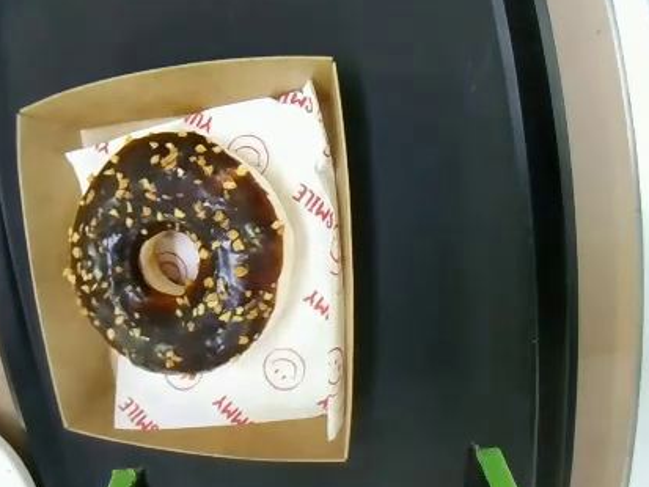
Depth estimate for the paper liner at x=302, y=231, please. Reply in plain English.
The depth is 0.209 meters.

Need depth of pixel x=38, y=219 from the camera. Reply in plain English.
I'd estimate 0.215 meters.

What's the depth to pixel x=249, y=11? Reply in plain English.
I'd say 0.217 meters.

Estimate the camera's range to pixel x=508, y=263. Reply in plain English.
0.213 meters or so.

